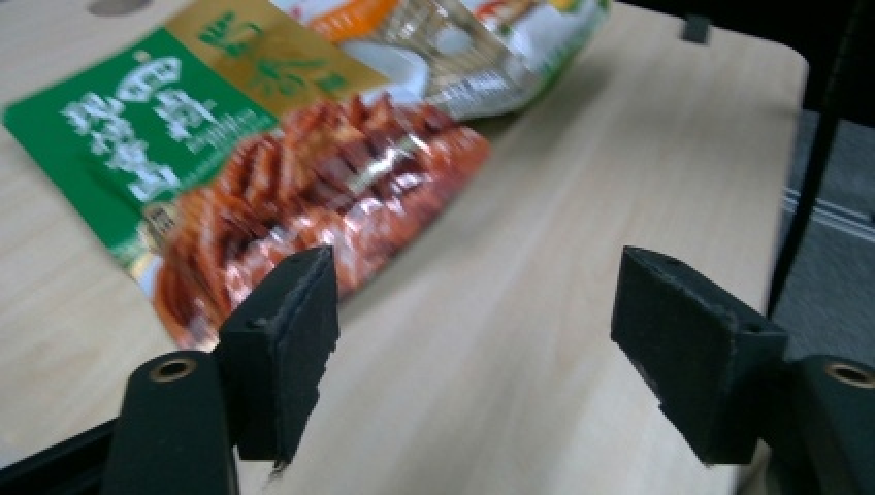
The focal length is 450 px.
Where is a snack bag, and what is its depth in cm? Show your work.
Position in the image: (238, 153)
Edges: (112, 253), (357, 61)
Span in pixels = √((357 − 112)² + (253 − 61)²) = 311 px
Actual span ≈ 15.9 cm
Distance from the camera = focal length × actual span / span in pixels = 450 × 15.9 / 311 = 23.0 cm
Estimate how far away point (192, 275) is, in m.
0.20
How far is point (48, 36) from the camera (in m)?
0.34
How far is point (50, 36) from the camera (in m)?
0.34
